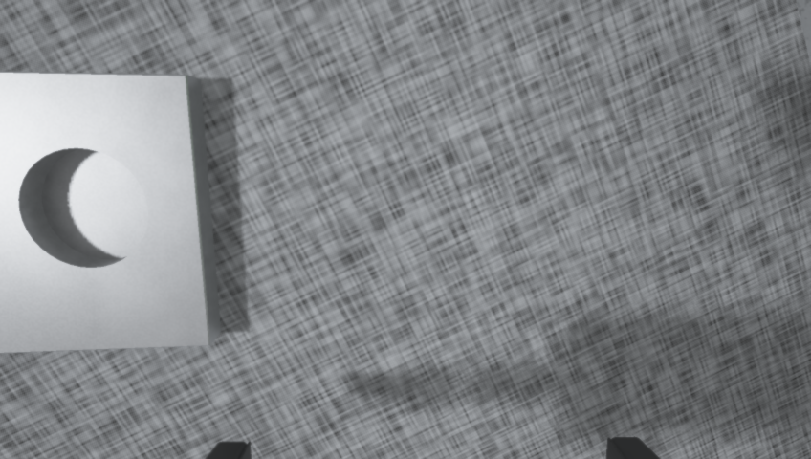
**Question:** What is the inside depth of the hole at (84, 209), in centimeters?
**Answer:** 1.1 cm

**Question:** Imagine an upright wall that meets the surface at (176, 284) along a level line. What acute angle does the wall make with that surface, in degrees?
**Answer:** 90 deg

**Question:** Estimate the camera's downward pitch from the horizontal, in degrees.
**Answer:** 77 deg

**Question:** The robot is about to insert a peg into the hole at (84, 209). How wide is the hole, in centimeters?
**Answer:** 3.8 cm

